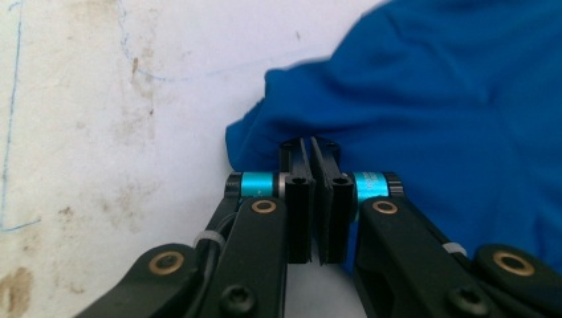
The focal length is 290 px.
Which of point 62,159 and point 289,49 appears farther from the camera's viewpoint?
point 289,49

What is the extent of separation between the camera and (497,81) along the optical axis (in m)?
0.131

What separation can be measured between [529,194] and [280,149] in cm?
8.6

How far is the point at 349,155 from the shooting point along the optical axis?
4.16 inches

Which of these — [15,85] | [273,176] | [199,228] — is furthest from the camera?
[15,85]

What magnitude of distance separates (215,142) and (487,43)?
0.491 feet

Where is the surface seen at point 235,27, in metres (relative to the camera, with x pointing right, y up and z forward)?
(-0.026, 0.075, 0.163)

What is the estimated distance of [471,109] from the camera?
0.119 meters

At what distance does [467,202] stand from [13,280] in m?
0.157

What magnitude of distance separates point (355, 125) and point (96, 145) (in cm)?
11.1

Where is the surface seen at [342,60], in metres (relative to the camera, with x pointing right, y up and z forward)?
(0.029, 0.046, 0.134)

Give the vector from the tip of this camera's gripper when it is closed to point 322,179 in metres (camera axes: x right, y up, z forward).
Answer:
(0.002, 0.002, -0.030)

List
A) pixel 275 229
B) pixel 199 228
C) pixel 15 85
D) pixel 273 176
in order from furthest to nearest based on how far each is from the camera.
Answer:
pixel 15 85
pixel 199 228
pixel 273 176
pixel 275 229

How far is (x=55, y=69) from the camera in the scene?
147mm

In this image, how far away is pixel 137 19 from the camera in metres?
0.166

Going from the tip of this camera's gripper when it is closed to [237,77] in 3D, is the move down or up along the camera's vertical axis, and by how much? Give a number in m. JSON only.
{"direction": "up", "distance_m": 0.048}

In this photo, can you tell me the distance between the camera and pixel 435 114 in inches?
4.62

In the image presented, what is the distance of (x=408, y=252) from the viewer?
58mm

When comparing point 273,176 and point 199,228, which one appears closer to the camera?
point 273,176

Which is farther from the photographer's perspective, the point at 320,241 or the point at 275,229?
the point at 320,241

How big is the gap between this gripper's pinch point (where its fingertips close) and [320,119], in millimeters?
23

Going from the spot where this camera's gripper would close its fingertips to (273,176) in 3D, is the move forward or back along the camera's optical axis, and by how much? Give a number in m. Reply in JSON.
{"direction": "back", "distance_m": 0.027}

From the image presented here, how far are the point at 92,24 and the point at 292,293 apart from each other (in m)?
0.179

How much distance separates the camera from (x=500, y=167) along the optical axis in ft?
0.330

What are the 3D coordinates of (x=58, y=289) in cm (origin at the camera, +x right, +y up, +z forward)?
(-7.6, -4.4, 9.7)

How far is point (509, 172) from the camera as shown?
0.100 m

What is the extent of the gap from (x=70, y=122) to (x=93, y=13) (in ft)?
0.264
